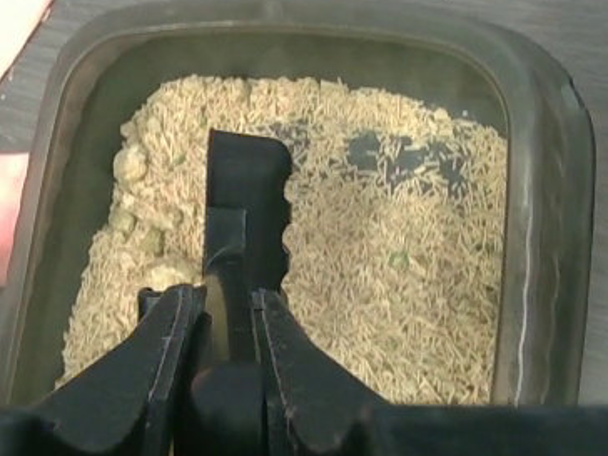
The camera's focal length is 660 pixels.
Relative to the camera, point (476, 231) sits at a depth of 33.6 centimeters.
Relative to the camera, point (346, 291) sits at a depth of 34.0 centimeters.
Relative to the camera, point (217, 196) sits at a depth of 19.4 centimeters.
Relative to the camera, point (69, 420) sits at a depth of 7.4 centimeters.
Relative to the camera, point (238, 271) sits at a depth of 16.5 centimeters.
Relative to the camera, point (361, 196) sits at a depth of 35.6 centimeters.
